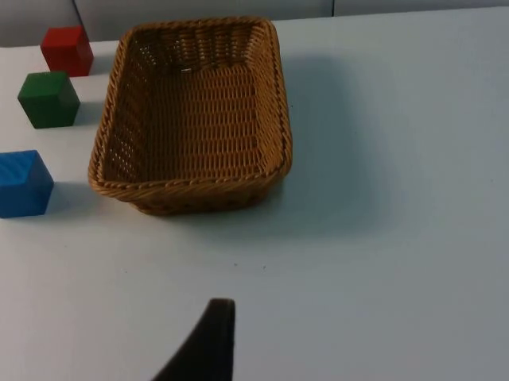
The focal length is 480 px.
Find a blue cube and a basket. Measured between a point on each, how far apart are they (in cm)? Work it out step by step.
Blue cube: pixel (24, 182), depth: about 48.6 cm
Basket: pixel (195, 111), depth: about 61.4 cm
Gap across the image: about 18.2 cm
Depth gap = 61.4 - 48.6 = 12.8 cm
Total distance = sqrt(gap across the image^2 + depth gap^2) = sqrt(18.2^2 + 12.8^2) = 22.3 cm
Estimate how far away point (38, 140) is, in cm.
60.6
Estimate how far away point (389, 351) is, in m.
0.40
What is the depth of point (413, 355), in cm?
39.4
